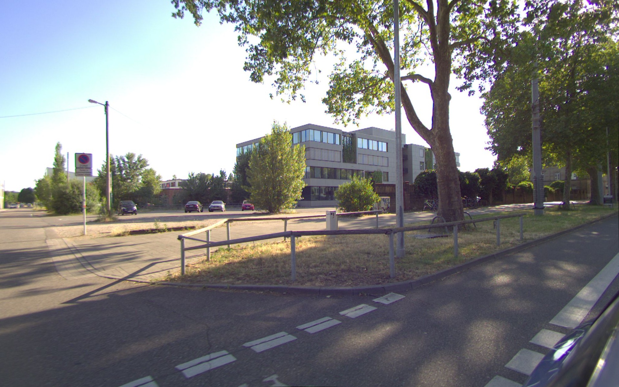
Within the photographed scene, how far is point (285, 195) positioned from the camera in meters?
34.5

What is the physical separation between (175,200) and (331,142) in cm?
3408

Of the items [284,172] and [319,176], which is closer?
[284,172]

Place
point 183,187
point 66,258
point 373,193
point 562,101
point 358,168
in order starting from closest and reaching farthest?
point 66,258, point 373,193, point 562,101, point 183,187, point 358,168

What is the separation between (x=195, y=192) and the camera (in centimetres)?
6107

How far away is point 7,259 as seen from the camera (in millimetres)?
8389

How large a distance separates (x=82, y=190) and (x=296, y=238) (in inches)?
1745

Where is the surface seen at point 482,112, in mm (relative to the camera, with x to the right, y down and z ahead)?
(15904, -6719, 28755)

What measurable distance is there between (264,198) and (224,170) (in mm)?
36815

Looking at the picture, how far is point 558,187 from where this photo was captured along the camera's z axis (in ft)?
204

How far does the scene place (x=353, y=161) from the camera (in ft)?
246

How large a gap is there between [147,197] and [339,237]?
53070 mm

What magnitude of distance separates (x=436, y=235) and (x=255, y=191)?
2613 cm

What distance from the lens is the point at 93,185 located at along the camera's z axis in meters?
45.6

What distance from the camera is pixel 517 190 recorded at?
45310mm

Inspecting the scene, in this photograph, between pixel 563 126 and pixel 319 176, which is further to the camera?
pixel 319 176

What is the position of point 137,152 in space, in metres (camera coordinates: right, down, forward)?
(-29.22, -6.26, 55.77)

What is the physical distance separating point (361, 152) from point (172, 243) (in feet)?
227

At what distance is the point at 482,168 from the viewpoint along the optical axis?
39.1m

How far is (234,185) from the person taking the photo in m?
67.6

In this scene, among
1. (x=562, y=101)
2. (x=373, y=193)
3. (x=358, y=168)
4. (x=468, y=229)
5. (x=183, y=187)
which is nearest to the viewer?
(x=468, y=229)

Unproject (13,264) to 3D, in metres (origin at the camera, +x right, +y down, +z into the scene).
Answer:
(-7.03, 1.73, 7.71)

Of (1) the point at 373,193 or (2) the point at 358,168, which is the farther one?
(2) the point at 358,168
